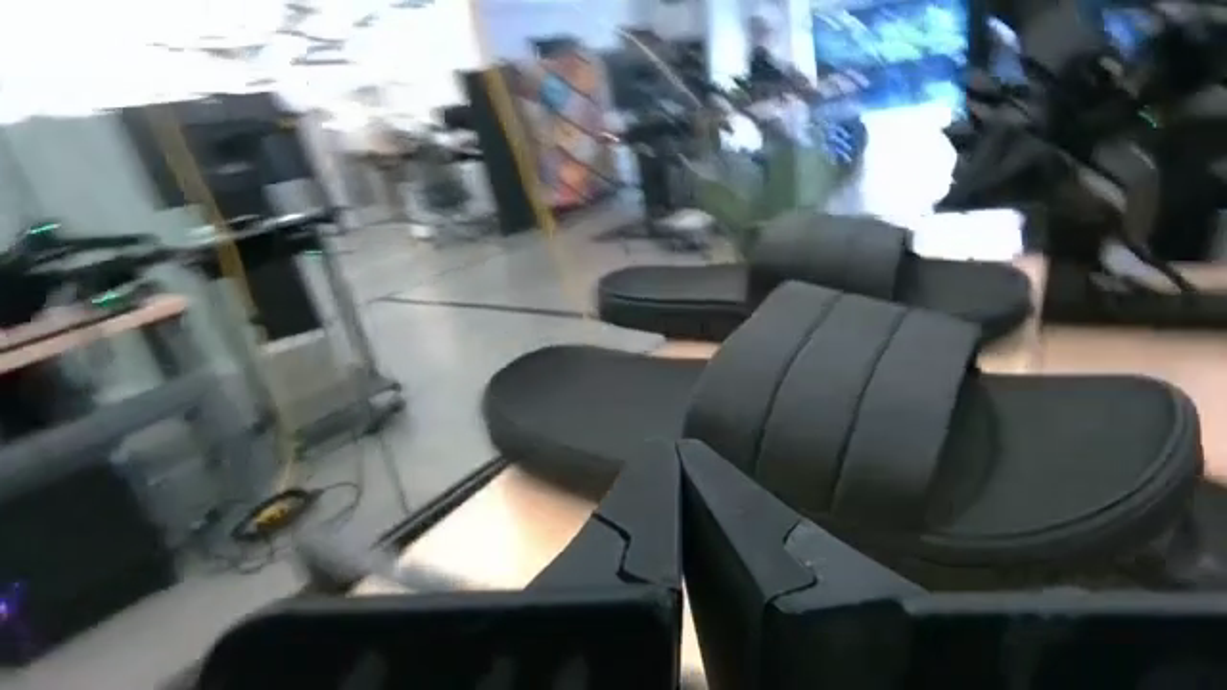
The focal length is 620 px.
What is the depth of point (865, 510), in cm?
17.9
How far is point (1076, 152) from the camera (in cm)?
42.8
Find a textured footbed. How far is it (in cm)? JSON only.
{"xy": [1070, 447], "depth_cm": 18.4}
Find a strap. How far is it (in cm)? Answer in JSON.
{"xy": [840, 252], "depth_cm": 32.6}
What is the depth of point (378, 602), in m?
0.04
